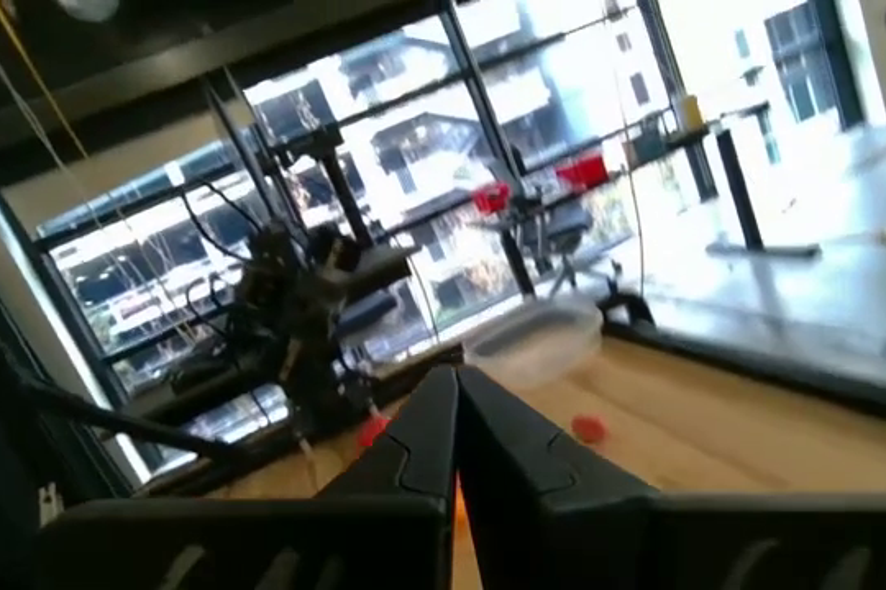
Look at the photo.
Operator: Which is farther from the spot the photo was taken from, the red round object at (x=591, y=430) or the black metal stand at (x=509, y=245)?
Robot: black metal stand
